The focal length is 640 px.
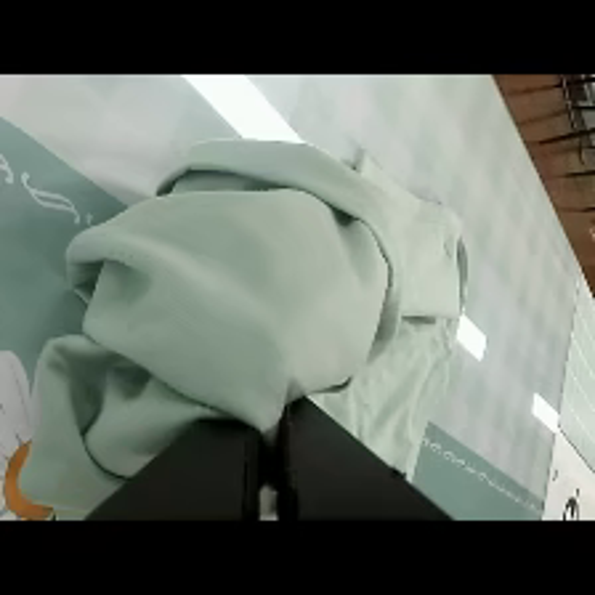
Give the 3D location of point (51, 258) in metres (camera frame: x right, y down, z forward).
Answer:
(-0.101, -0.022, 0.285)

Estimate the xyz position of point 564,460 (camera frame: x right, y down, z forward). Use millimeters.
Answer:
(443, 237, 984)

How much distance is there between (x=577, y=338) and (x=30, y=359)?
0.947 metres

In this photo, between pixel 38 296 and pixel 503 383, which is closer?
pixel 38 296

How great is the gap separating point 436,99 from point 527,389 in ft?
1.386

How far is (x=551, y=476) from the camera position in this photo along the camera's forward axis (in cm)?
93.1

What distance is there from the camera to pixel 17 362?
0.274m

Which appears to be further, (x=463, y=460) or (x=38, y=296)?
(x=463, y=460)

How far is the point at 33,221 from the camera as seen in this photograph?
277 millimetres

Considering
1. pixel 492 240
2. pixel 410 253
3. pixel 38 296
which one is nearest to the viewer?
pixel 38 296

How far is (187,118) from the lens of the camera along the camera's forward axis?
34.6cm

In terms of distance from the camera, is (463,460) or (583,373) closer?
(463,460)

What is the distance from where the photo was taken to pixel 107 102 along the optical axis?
30.6 cm

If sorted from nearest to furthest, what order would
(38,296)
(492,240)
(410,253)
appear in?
(38,296) < (410,253) < (492,240)

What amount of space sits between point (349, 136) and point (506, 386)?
426 mm

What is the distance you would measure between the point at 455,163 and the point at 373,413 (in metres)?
0.270

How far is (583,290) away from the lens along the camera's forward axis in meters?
1.033

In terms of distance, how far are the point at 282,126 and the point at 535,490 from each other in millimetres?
683

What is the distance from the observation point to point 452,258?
23.91 inches

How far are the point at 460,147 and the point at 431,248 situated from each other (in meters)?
0.129

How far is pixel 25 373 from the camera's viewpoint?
27.7cm

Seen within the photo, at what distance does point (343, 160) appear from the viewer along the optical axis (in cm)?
46.3

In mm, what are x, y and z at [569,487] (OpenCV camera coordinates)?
(463, 285, 1009)
